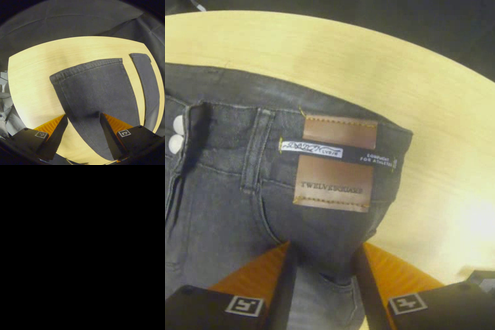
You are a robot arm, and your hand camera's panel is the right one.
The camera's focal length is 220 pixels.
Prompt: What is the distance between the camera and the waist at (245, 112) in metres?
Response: around 0.131 m

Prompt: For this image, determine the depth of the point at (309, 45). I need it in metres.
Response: around 0.143 m

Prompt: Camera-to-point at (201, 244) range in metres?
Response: around 0.135 m

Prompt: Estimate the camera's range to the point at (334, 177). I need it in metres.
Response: around 0.131 m

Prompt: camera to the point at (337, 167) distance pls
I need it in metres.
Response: around 0.130 m

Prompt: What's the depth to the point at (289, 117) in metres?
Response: around 0.133 m

